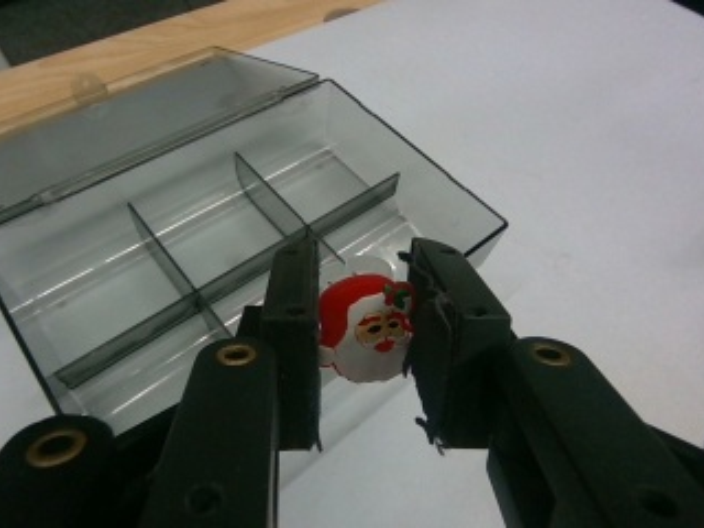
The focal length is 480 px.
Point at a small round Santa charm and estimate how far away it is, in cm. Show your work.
Position in the image: (366, 302)
Edge pixels: (366, 276), (366, 381)
Size in the image = 381 - 276 = 105 px
True size ≈ 2.0 cm
Distance from the camera = focal length * true size / size in the image = 480 * 2.0 / 105 = 9.1 cm
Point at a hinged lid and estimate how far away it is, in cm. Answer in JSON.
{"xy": [36, 159], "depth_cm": 25.9}
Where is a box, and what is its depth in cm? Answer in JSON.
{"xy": [133, 194], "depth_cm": 22.1}
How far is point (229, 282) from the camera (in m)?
0.21
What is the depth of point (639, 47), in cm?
37.9
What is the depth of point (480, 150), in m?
0.30
